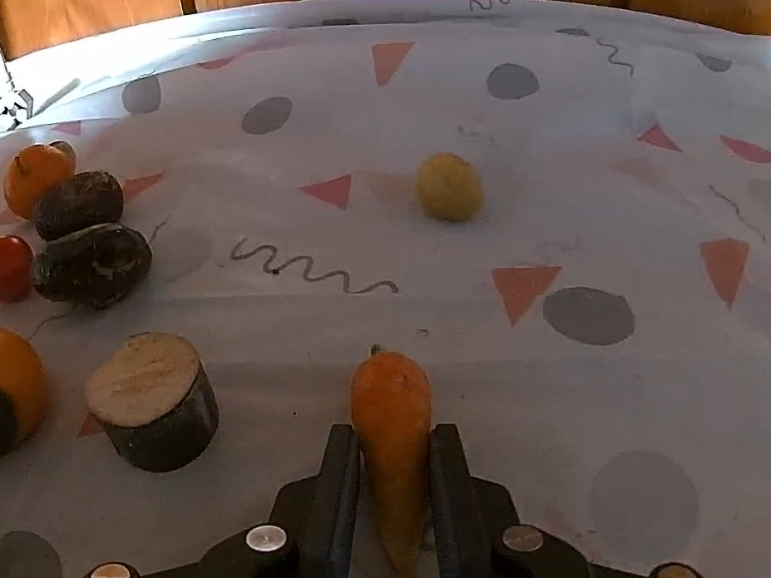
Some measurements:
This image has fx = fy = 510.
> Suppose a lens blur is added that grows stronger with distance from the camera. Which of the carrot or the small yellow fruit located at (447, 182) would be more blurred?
the small yellow fruit
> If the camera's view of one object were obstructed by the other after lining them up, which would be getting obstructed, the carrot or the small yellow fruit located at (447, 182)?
the small yellow fruit
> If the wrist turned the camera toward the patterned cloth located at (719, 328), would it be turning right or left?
right
